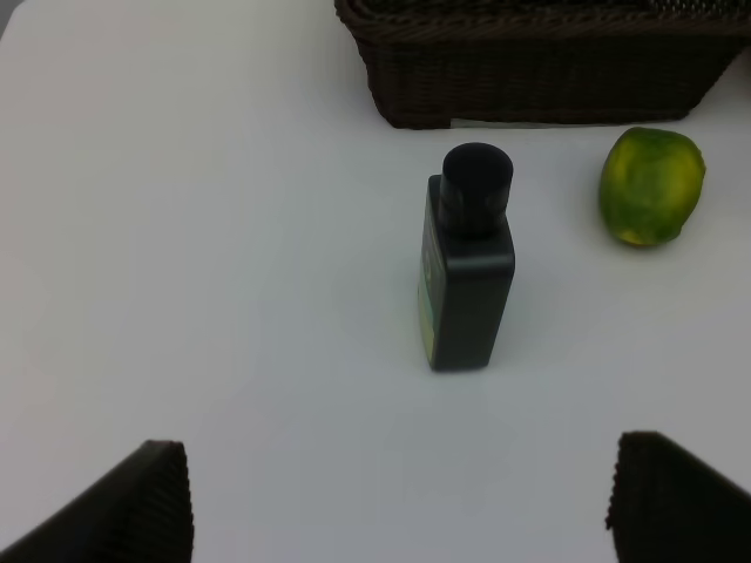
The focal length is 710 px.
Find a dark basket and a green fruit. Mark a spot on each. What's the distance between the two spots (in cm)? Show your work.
Dark basket: at (540, 70), depth ≈ 48.1 cm
Green fruit: at (650, 185), depth ≈ 43.4 cm
Gap in the image plane ≈ 10.1 cm
Depth gap = 48.1 − 43.4 = 4.7 cm
Total distance = √(gap in the image plane² + depth gap²) = √(10.1² + 4.7²) = 11.1 cm
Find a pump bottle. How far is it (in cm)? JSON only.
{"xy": [465, 265], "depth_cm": 33.4}
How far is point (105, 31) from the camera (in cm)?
59.9
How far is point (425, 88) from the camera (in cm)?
49.2
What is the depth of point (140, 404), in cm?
39.7
